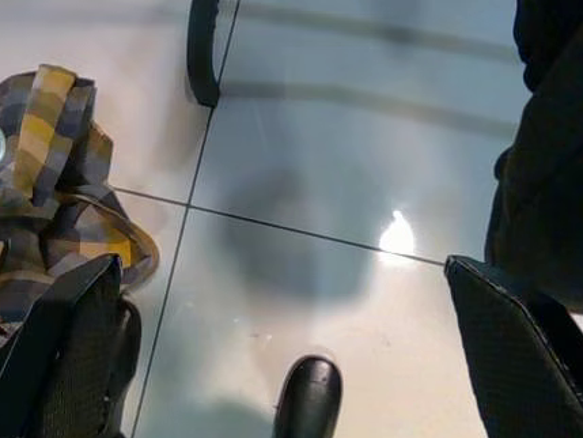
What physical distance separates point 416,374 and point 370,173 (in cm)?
24.9

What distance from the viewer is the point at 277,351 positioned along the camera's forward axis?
683 millimetres

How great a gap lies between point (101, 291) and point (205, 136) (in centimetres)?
62.6

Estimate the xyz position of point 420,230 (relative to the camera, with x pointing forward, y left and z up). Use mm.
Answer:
(686, -156, -14)

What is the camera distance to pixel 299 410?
648 millimetres

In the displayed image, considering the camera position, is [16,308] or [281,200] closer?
[16,308]

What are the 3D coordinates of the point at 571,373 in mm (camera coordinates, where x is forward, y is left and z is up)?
(80, -39, -21)

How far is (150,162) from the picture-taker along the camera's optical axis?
0.71m

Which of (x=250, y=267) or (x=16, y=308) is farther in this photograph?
(x=250, y=267)

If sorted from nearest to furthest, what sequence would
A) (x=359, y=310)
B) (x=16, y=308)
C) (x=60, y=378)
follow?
(x=60, y=378), (x=16, y=308), (x=359, y=310)

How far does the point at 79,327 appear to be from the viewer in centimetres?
8.4

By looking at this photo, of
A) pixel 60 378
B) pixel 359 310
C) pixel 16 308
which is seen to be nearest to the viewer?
pixel 60 378

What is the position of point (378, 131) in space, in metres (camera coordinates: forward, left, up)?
(0.694, -0.107, 0.110)

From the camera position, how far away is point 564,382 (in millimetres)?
79

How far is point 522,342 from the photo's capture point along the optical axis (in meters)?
0.09

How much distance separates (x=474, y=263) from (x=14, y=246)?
1.737ft

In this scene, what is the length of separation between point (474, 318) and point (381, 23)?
651 mm

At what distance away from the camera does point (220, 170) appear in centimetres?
70.1

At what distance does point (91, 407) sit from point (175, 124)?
650 millimetres

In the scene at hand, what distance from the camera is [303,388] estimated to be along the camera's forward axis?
0.66m

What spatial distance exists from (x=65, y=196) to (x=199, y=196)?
0.557 ft

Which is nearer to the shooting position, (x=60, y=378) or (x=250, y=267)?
(x=60, y=378)

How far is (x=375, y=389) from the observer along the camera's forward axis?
2.219 ft
